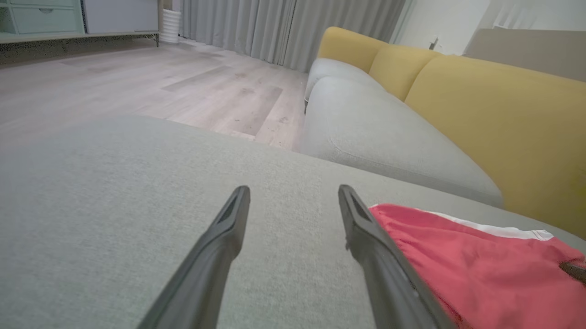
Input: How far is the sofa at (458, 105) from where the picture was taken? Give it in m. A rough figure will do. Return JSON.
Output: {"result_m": 0.98}
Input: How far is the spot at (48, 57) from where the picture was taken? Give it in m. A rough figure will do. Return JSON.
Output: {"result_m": 1.44}
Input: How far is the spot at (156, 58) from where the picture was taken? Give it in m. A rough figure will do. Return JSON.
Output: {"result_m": 2.06}
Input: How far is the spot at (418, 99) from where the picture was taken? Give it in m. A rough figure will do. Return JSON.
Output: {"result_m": 1.33}
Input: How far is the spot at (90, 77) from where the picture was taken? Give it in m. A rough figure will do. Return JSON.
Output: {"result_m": 1.34}
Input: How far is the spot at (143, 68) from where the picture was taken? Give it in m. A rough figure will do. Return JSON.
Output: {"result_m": 1.72}
